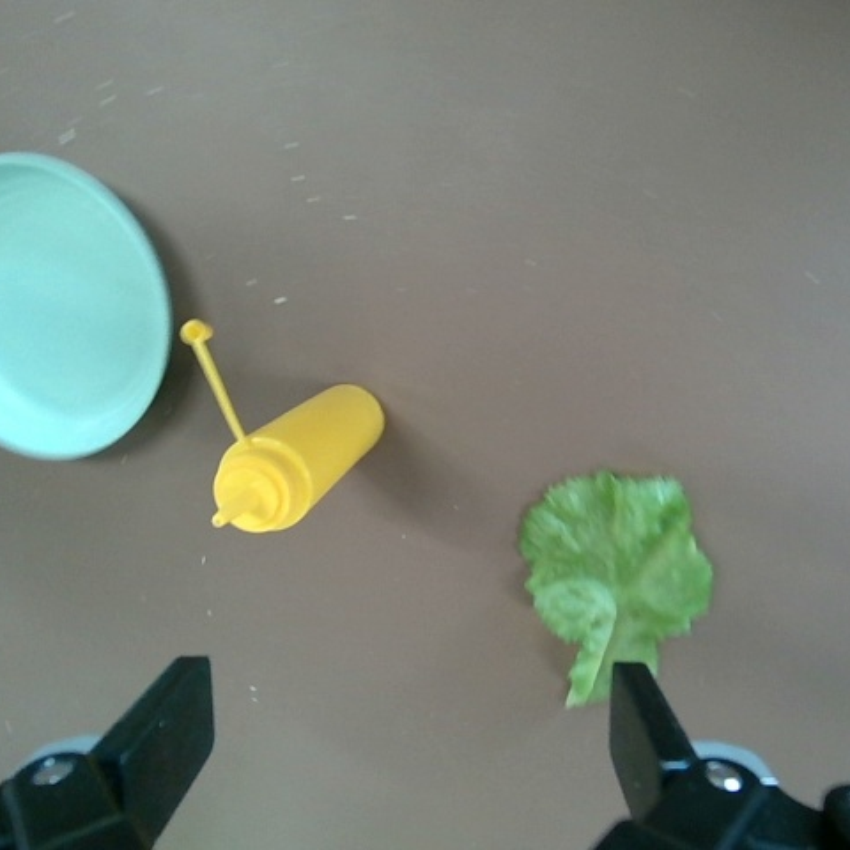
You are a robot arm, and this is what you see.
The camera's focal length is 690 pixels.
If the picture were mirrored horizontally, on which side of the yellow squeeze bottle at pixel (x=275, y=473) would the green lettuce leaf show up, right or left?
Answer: left
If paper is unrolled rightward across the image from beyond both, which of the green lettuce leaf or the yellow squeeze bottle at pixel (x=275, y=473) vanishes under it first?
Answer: the yellow squeeze bottle
